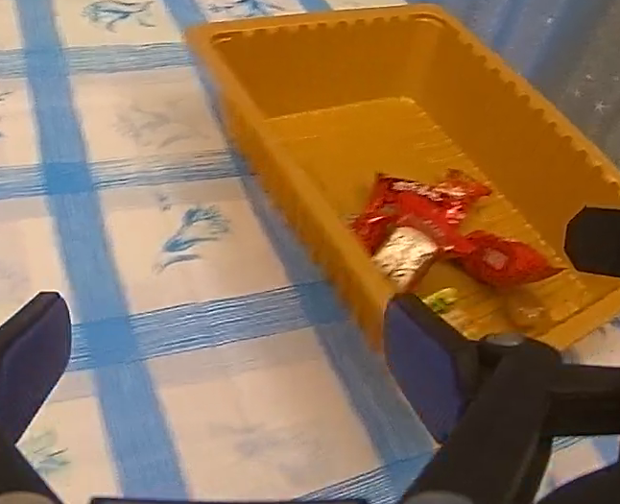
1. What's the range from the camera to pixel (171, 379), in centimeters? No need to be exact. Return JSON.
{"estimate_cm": 33}
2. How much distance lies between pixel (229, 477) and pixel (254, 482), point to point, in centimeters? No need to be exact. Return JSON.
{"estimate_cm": 1}
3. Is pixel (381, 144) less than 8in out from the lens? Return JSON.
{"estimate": false}
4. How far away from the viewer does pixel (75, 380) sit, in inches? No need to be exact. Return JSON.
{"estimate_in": 12}
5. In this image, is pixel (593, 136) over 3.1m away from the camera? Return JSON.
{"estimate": false}
